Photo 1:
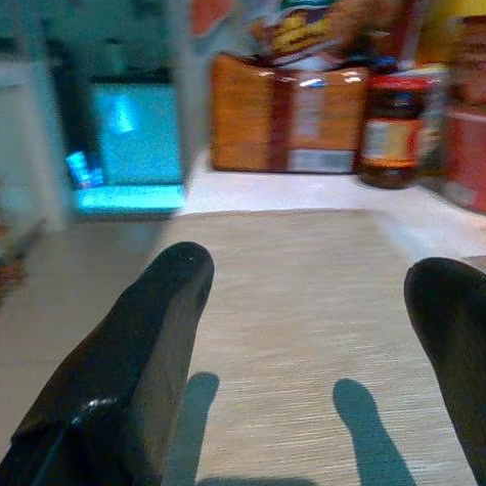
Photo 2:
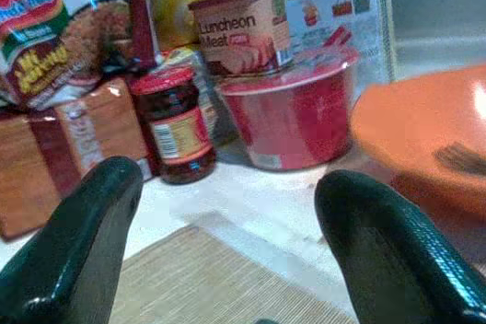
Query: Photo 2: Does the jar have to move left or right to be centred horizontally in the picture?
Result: right
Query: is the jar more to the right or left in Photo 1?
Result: right
